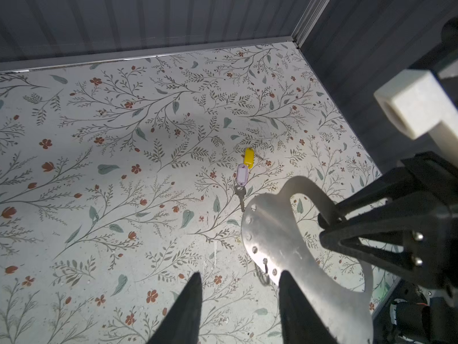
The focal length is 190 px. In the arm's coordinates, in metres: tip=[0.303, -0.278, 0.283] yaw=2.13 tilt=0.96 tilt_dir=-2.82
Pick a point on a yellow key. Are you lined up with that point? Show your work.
Yellow key: pixel (250, 153)
Spot straight below the gripper: (189, 273)
Offset right in the image ≈ 0.111 m
Offset up in the image ≈ 0.232 m
Image right, in the arm's axes = (cos(yaw), sin(yaw)) = (cos(2.13), sin(2.13)) = (-0.531, 0.848)
Image up, in the arm's axes = (-sin(yaw), cos(yaw)) = (-0.848, -0.531)
Move = offset right × image right + offset up × image up = 0.111 × (-0.531, 0.848) + 0.232 × (-0.848, -0.531) = (-0.256, -0.029) m
Target = tip + move = (0.303, -0.278) + (-0.256, -0.029) = (0.047, -0.307) m
Length of the move = √((-0.256)² + (-0.029)²) = 0.258 m
Lined up (within 0.02 m)? 0.258 ≥ 0.02, so no
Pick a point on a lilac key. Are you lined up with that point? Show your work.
Lilac key: pixel (242, 172)
Spot straight below the gripper: (189, 273)
Offset right in the image ≈ 0.093 m
Offset up in the image ≈ 0.185 m
Image right, in the arm's axes = (cos(yaw), sin(yaw)) = (cos(2.13), sin(2.13)) = (-0.531, 0.848)
Image up, in the arm's axes = (-sin(yaw), cos(yaw)) = (-0.848, -0.531)
Move = offset right × image right + offset up × image up = 0.093 × (-0.531, 0.848) + 0.185 × (-0.848, -0.531) = (-0.206, -0.019) m
Target = tip + move = (0.303, -0.278) + (-0.206, -0.019) = (0.097, -0.297) m
Length of the move = √((-0.206)² + (-0.019)²) = 0.207 m
Lined up (within 0.02 m)? 0.207 ≥ 0.02, so no
